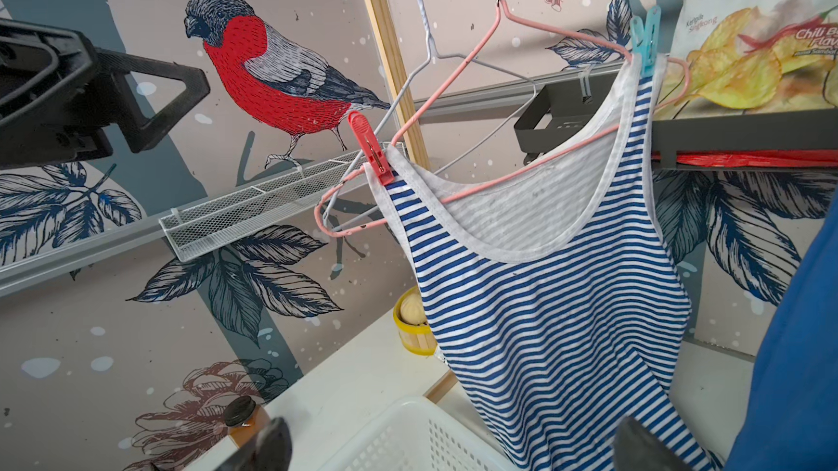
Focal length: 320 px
Must the jaws be moved left so they line up with the red clothespin at (359, 124)? Write 1 for yes and 0 for no.
=> 1
Tell me whether the teal clothespin at (645, 33) is left or right of the end effector.
=> right
For alignment with the teal clothespin at (645, 33), how much vertical motion in the tool frame does the gripper need? Roughly is fine.
=> up: 12 cm
How far must I push the gripper forward so the fingertips line up with the red clothespin at (359, 124)? Roughly is fine.
=> 18 cm
